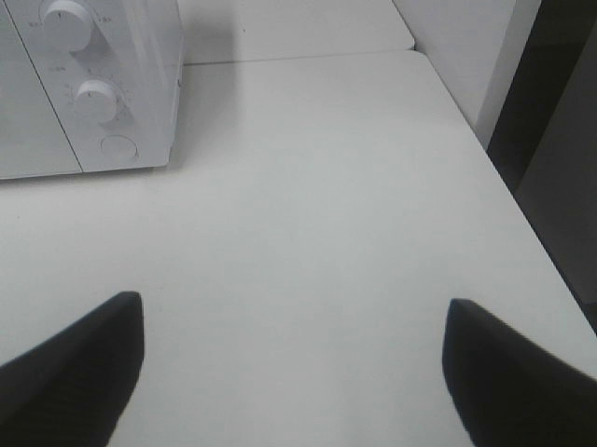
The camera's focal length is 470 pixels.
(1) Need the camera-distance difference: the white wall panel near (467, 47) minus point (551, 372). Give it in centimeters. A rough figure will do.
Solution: 50 cm
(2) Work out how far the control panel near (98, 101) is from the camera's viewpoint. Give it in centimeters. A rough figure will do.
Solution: 43 cm
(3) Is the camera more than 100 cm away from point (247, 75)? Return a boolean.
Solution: false
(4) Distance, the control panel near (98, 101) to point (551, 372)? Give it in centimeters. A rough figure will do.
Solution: 44 cm
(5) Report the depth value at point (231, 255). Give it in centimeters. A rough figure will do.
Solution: 44 cm
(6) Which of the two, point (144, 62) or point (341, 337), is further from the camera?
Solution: point (144, 62)
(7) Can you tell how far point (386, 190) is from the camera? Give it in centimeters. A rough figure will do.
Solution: 50 cm
